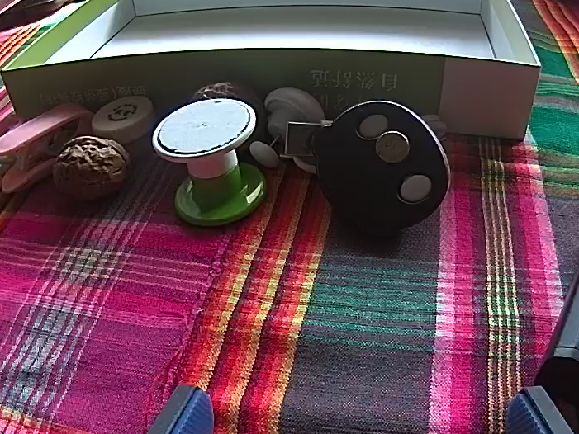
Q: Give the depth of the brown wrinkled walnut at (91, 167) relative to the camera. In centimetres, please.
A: Somewhere near 15.8 cm.
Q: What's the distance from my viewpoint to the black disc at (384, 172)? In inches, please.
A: Depth: 6.3 in.
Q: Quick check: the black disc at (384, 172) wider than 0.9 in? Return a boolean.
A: True
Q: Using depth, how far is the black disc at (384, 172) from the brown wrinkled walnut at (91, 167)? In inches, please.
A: ~4.0 in
